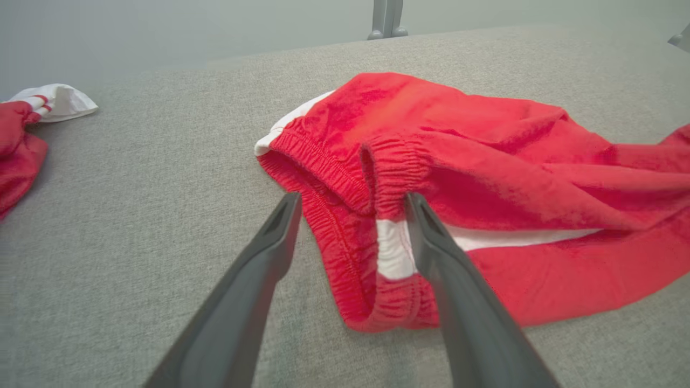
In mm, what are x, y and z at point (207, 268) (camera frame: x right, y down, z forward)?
(-83, 50, 158)

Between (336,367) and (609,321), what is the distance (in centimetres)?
16.4

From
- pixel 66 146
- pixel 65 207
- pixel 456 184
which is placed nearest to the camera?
pixel 456 184

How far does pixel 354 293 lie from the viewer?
14.3 cm

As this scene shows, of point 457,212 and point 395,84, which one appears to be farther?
point 395,84

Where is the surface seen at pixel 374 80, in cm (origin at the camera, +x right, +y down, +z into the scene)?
(2.4, -8.6, 21.4)

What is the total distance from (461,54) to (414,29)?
440 millimetres

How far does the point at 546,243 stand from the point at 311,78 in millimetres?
247

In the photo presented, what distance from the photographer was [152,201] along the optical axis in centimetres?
18.4

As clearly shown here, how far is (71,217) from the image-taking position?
17.7cm

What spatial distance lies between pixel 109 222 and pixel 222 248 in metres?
0.086

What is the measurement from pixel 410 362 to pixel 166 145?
23.6 centimetres

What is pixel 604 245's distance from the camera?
150 mm

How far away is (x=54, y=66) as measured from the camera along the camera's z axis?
493 mm

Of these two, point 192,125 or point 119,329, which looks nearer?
point 119,329

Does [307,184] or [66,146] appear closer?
[307,184]

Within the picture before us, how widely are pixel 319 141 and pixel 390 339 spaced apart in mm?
126

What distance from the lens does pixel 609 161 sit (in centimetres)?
19.4

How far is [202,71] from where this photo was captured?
29.6cm

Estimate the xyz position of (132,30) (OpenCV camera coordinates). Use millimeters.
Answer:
(-419, -307, 498)

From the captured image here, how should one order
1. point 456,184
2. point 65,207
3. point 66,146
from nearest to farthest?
point 456,184 < point 65,207 < point 66,146

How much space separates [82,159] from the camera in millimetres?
209

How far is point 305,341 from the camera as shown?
13.9cm
